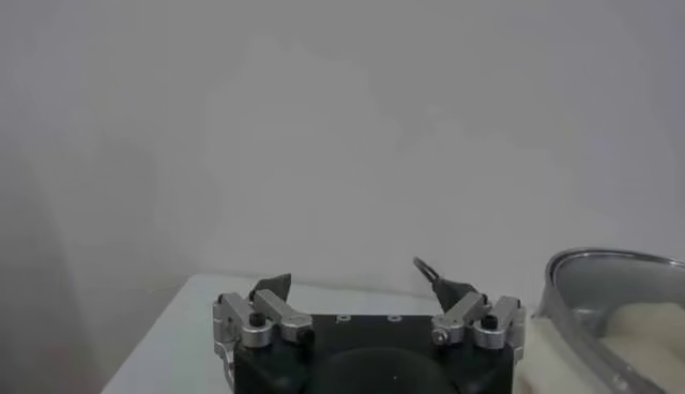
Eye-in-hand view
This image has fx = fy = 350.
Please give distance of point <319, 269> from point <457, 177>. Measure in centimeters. around 27.0 cm
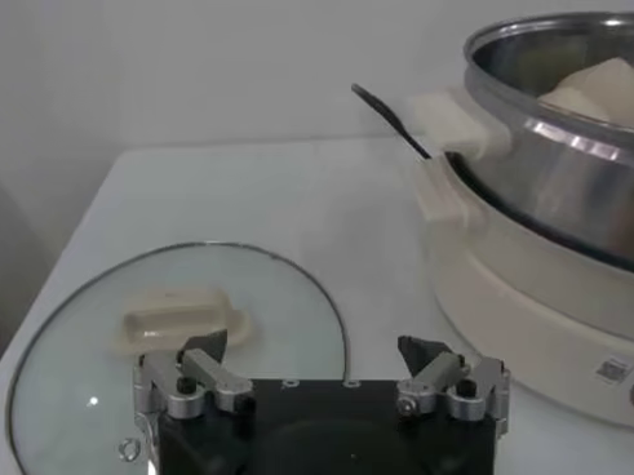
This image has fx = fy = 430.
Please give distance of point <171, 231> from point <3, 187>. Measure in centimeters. around 37.6 cm
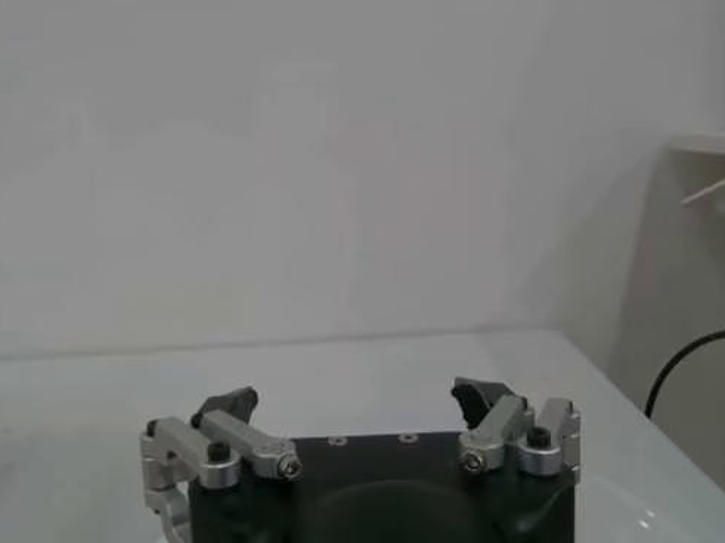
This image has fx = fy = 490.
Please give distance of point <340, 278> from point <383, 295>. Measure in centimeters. around 5.6 cm
